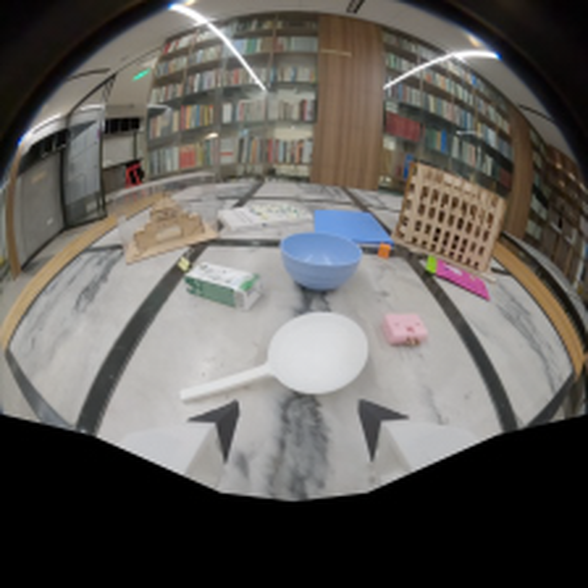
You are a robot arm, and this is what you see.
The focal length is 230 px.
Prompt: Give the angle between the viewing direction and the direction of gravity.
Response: 55°.

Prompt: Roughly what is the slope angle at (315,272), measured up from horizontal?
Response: 73°.

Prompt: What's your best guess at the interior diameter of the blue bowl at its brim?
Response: 142 millimeters.

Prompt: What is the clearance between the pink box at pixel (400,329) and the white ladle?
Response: 65 millimeters.

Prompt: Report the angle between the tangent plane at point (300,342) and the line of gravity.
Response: 67°.

